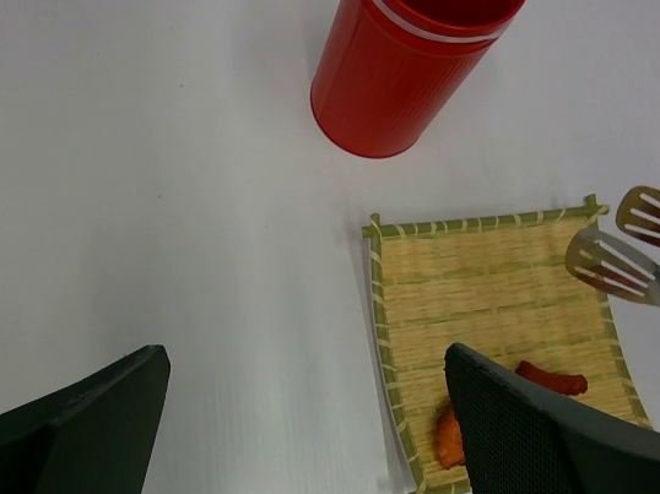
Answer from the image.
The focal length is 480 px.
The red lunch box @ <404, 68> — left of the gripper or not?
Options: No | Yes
No
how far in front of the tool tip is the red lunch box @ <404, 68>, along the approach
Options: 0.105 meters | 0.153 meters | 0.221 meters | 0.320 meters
0.221 meters
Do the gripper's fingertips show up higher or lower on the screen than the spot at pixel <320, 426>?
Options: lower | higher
higher
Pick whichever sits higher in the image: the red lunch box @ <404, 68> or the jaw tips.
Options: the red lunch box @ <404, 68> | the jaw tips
the red lunch box @ <404, 68>
